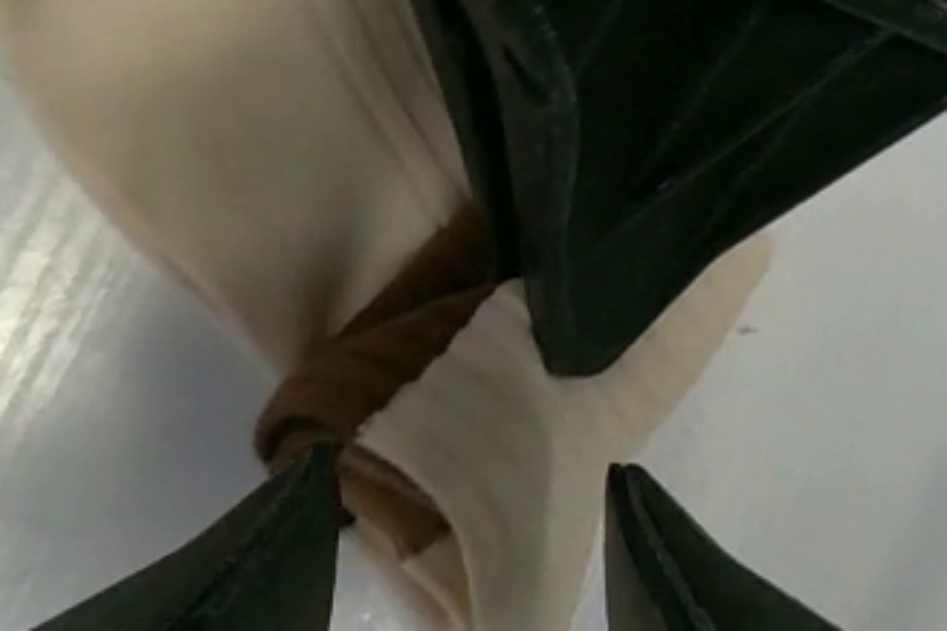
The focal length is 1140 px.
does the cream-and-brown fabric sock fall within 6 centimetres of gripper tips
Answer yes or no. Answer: no
